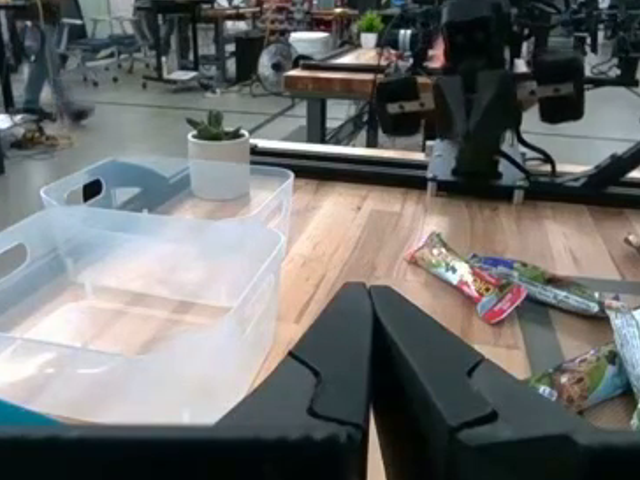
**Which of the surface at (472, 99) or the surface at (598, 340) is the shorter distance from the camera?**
surface at (598, 340)

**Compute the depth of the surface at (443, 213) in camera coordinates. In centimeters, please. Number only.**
67.7

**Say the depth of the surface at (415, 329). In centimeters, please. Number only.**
8.2

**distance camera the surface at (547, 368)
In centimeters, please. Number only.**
40.5

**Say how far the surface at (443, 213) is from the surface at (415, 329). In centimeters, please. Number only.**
61.1

